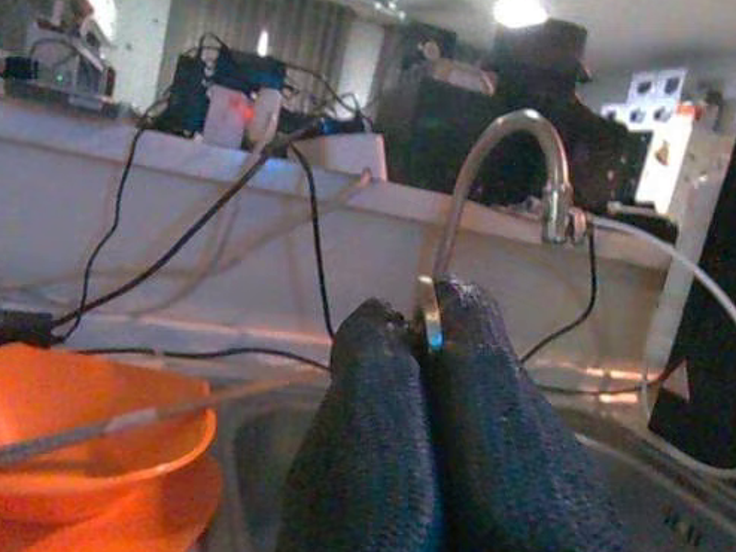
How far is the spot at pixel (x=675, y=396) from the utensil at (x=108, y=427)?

63.3 cm

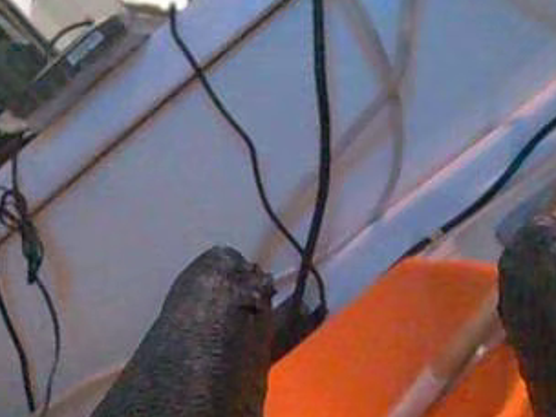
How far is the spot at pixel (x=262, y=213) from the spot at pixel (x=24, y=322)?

20.3 cm

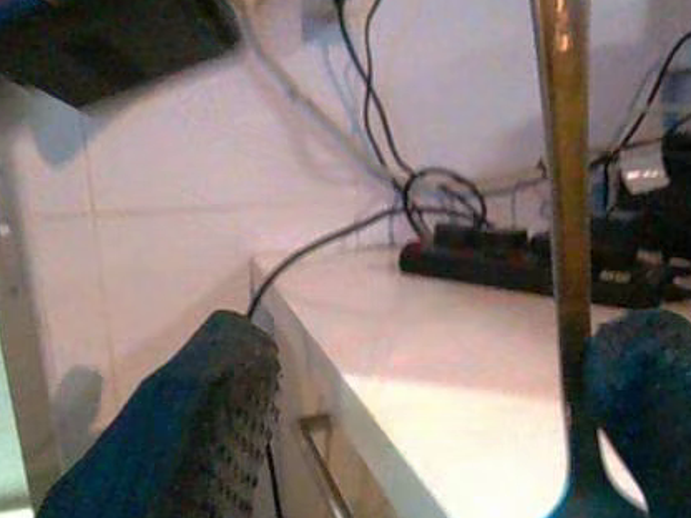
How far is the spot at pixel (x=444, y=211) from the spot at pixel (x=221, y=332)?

71.3 cm

